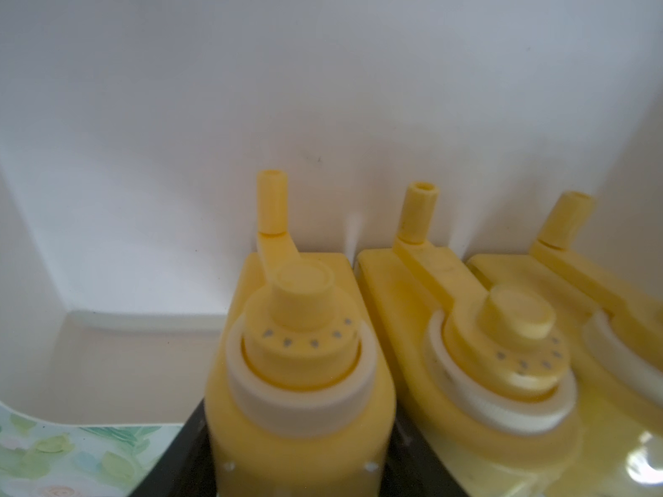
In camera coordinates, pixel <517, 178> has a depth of 131 millimetres.
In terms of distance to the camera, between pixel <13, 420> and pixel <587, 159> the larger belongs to pixel <13, 420>.
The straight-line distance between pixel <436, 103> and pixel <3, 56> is 150 millimetres.
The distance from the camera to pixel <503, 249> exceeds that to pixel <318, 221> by 22 millimetres.
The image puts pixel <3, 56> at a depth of 80 millimetres.
